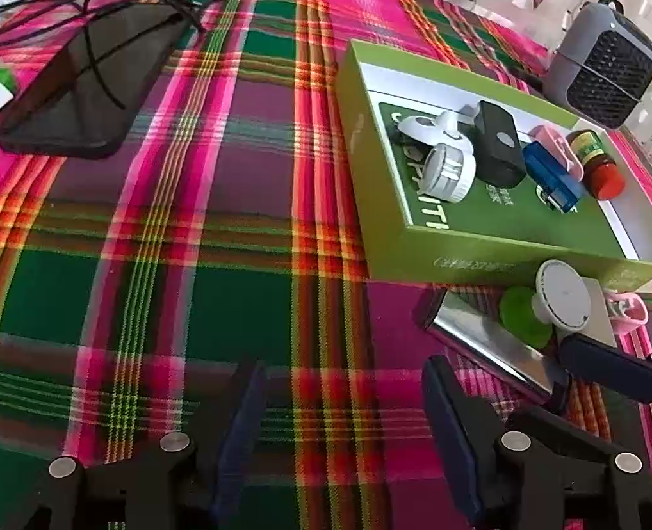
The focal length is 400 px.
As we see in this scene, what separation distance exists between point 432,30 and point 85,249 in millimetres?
394

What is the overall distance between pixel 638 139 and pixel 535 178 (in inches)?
26.56

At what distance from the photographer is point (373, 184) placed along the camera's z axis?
0.517 feet

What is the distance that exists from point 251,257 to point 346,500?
95mm

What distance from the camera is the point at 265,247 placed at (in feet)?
0.506

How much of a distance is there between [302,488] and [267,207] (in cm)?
11.0

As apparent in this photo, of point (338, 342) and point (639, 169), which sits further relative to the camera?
point (639, 169)

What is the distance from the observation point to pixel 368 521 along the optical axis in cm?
10.8

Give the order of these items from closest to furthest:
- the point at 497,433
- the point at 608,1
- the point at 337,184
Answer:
the point at 497,433
the point at 337,184
the point at 608,1

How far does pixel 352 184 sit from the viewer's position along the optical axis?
18.6 centimetres

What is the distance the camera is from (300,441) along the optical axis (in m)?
0.119

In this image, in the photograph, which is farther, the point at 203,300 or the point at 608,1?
the point at 608,1

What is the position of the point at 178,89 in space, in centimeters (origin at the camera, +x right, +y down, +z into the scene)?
(-8.4, -9.8, 19.6)

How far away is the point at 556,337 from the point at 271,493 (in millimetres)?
145

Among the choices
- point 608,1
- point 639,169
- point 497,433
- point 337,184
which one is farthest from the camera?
point 639,169

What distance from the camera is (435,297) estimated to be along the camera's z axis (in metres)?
0.161

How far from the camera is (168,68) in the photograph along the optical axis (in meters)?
0.204

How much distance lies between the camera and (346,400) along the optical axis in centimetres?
13.0

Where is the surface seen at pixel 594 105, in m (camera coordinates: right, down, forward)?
(0.270, -0.163, 0.308)

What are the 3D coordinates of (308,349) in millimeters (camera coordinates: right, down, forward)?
(-6, 30, 137)

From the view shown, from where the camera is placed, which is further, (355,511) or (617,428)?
(617,428)

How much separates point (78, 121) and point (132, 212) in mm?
63

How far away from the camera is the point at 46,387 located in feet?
0.337
